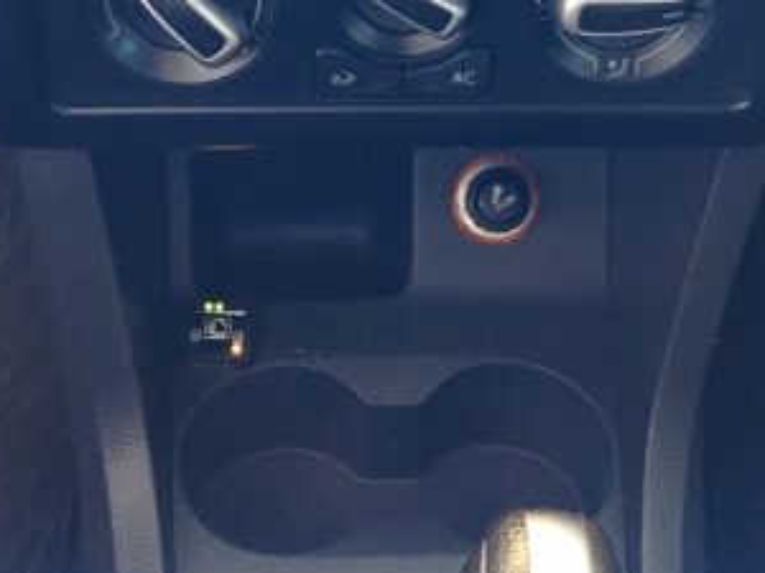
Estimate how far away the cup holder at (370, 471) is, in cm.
61.9
